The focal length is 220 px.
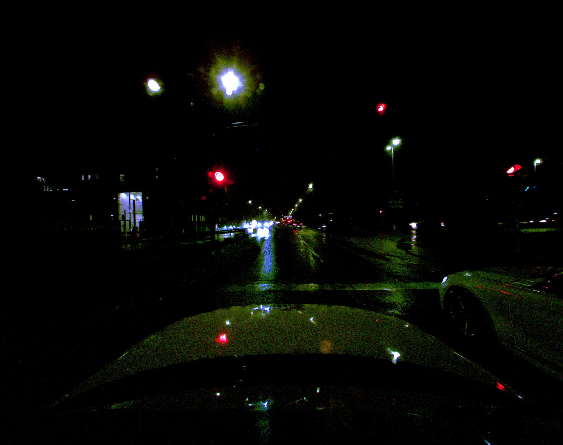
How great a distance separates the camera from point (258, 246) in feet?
45.3

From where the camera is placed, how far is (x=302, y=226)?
41.2 m

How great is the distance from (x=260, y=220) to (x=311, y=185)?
1809cm

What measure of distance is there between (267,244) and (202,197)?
54234 mm

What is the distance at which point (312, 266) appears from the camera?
24.7 ft

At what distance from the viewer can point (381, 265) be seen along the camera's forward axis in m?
7.37

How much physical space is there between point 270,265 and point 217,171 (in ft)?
14.1

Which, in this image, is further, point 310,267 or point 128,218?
point 128,218

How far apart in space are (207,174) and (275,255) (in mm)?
4536

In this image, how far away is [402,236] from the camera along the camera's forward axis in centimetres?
1822

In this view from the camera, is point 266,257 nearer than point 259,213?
Yes

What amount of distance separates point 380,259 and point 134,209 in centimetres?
3082

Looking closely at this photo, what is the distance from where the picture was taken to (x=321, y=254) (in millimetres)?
10067

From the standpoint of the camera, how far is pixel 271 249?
12.4 m

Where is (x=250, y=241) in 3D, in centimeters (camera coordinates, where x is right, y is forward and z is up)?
(-201, 1423, -124)

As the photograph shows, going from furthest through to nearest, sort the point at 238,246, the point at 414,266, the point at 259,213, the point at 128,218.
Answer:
1. the point at 259,213
2. the point at 128,218
3. the point at 238,246
4. the point at 414,266

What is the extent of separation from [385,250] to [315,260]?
432cm

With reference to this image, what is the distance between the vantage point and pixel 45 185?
295 cm

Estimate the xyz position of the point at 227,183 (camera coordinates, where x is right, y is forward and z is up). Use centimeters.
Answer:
(-218, 878, 156)

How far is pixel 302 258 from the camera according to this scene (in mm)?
9204

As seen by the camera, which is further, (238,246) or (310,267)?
(238,246)

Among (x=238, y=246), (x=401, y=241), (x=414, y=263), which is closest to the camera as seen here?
(x=414, y=263)

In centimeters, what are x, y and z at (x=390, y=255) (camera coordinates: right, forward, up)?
(462, 927, -139)
